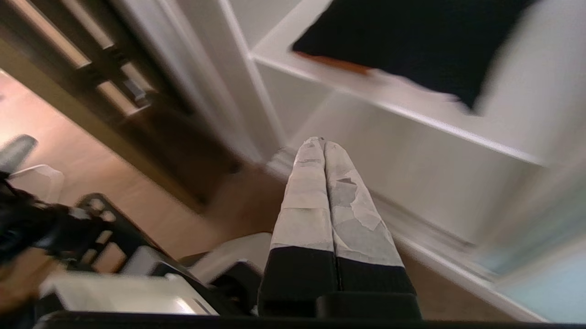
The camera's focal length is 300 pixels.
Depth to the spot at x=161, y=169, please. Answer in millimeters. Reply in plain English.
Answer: The z-distance from the camera to the spot at x=161, y=169 is 994 mm.
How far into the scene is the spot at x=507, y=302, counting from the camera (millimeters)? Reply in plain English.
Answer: Along the camera's viewing axis, the spot at x=507, y=302 is 822 mm out.
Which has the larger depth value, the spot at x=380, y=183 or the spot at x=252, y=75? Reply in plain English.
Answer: Between the spot at x=380, y=183 and the spot at x=252, y=75, the object deeper in the scene is the spot at x=380, y=183.
